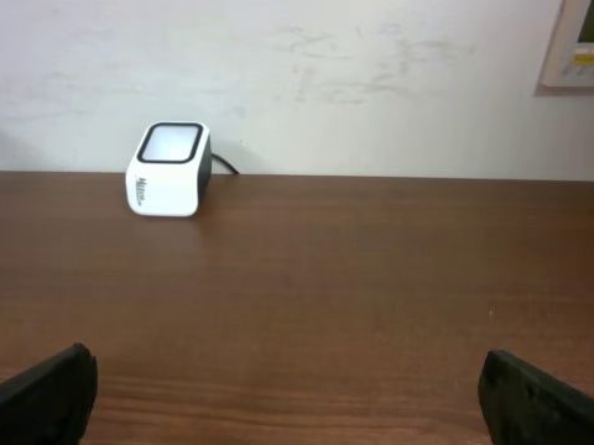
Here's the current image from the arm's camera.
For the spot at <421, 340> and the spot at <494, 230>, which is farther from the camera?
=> spot at <494, 230>
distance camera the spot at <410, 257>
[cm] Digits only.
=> 43.9
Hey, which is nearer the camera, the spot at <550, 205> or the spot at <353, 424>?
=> spot at <353, 424>
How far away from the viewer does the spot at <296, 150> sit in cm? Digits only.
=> 61.6
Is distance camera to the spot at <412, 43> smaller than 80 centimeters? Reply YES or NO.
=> YES.
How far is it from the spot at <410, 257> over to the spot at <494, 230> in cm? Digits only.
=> 13.3
